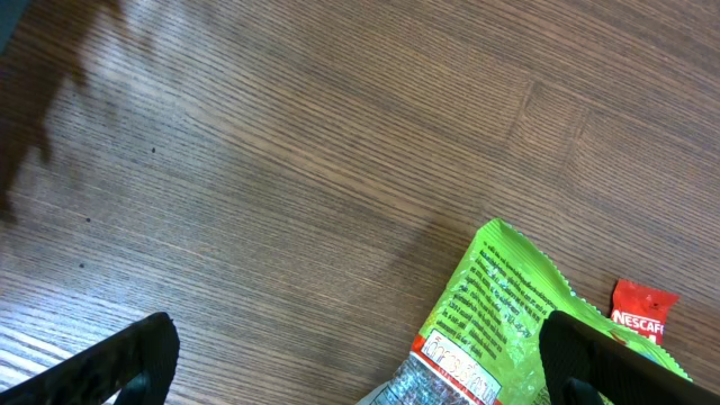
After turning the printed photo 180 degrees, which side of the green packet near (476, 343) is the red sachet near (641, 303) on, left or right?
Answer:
left
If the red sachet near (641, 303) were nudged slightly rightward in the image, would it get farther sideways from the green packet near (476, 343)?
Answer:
yes
